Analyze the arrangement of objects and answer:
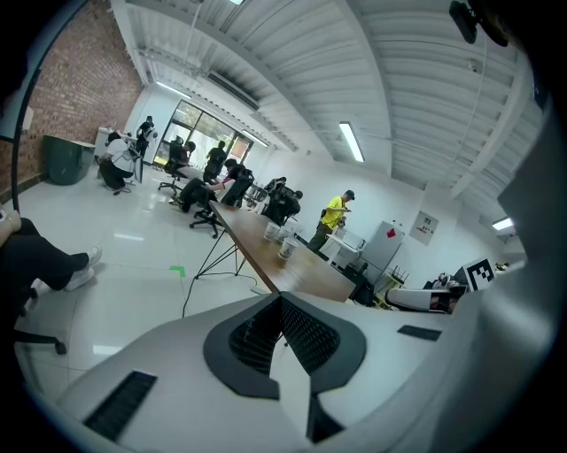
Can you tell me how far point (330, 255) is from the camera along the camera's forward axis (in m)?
3.48

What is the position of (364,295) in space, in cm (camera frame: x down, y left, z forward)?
(134.4, -154.2, 205.8)

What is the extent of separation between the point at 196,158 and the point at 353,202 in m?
5.55

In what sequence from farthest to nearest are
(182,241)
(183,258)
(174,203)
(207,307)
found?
1. (174,203)
2. (182,241)
3. (183,258)
4. (207,307)

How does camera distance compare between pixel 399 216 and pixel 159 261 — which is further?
pixel 399 216

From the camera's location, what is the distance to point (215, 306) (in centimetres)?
93.6

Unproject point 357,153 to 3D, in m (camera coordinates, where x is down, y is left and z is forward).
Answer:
(-1.469, -1.606, 2.402)

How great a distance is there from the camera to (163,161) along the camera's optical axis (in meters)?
3.35

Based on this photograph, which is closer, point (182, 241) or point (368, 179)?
point (182, 241)

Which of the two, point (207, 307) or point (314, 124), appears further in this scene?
point (314, 124)

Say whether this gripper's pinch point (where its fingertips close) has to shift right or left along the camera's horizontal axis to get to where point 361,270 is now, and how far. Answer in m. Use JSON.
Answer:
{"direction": "right", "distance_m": 1.475}

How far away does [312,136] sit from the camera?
349.3 centimetres

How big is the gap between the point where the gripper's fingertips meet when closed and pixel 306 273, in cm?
54.6

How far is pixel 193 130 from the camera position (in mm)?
3738

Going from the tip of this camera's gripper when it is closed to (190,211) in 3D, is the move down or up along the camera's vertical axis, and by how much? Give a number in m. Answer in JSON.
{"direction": "up", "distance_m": 0.264}

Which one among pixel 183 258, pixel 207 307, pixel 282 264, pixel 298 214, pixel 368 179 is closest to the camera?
pixel 282 264

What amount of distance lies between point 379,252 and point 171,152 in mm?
4693

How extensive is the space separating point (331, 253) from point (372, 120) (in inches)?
125.55

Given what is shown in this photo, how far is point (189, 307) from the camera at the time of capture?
0.80 m

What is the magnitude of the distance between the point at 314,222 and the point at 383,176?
2336 millimetres

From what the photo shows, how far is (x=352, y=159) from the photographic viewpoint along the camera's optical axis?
3511mm

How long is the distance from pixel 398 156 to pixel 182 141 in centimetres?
481.5

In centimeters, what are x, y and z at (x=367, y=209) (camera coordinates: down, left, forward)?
(-36.7, -224.6, 312.7)

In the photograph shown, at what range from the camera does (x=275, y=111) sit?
2981 mm

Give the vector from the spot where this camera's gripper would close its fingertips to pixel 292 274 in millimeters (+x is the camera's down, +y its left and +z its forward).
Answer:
(163, -42, 430)

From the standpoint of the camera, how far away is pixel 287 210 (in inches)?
107.11

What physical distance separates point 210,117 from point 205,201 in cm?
443.4
